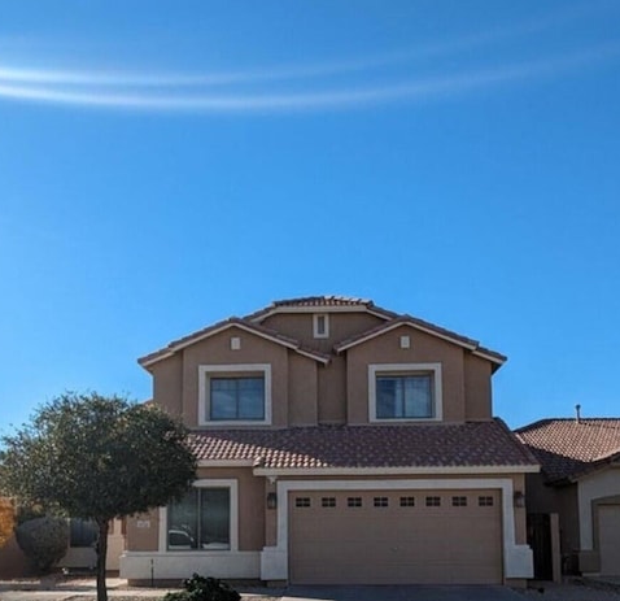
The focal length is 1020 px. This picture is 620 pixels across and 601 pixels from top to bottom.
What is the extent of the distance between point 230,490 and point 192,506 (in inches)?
40.3

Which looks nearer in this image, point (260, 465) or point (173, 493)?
point (173, 493)

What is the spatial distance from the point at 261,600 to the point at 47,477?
5.13 metres

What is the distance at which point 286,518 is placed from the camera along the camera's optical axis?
23549mm

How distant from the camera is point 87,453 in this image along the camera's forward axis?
1769 cm

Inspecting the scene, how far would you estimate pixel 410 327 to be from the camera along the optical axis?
26545mm

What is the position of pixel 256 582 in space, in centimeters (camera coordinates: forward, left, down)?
(2365, 125, 657)

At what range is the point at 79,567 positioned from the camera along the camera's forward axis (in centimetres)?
2846

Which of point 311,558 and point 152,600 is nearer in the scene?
point 152,600

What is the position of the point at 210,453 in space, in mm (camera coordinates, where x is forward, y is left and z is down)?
(24313, 2373, 3664)

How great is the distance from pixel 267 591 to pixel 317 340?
790 cm

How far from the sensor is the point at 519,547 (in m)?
22.9

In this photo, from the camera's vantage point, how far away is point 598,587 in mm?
23496

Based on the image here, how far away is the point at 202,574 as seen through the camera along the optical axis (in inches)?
932

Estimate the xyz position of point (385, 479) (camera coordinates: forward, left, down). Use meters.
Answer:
(23.49, -1.76, 4.14)

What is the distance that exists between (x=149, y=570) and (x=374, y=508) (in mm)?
5468

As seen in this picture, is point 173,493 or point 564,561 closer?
point 173,493

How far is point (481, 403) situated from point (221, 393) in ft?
22.4

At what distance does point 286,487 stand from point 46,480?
7286mm

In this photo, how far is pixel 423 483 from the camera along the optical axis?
23425 millimetres

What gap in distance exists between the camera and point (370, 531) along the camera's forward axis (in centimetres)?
2349
